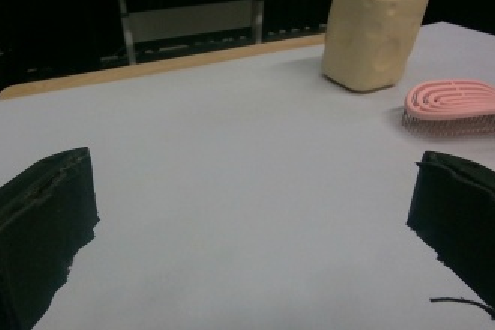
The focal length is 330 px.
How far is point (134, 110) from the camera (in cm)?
37.4
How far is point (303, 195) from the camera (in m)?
0.260
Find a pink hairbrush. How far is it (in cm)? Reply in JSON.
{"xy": [455, 107], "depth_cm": 31.3}
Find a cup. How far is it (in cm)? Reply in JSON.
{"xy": [377, 9], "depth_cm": 34.0}
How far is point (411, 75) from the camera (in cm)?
44.6
